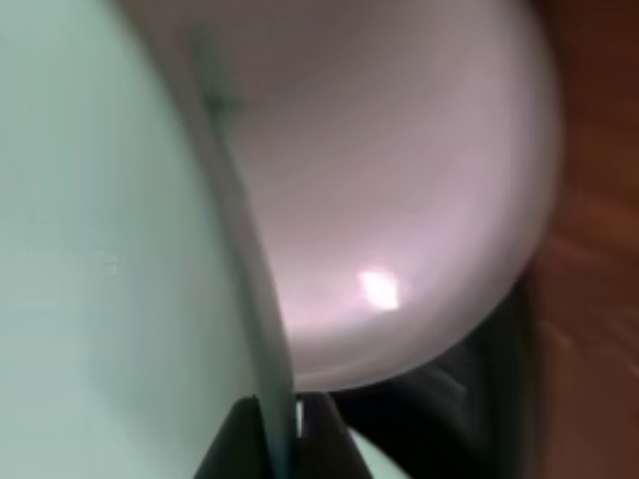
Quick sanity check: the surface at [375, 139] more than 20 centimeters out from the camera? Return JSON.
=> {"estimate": true}
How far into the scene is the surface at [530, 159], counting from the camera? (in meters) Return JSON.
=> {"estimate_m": 0.292}
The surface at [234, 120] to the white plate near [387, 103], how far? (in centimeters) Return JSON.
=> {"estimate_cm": 5.8}
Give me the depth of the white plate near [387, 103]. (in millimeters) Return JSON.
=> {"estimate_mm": 286}
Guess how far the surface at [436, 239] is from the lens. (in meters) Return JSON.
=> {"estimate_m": 0.291}
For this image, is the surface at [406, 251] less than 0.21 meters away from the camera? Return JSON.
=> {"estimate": false}
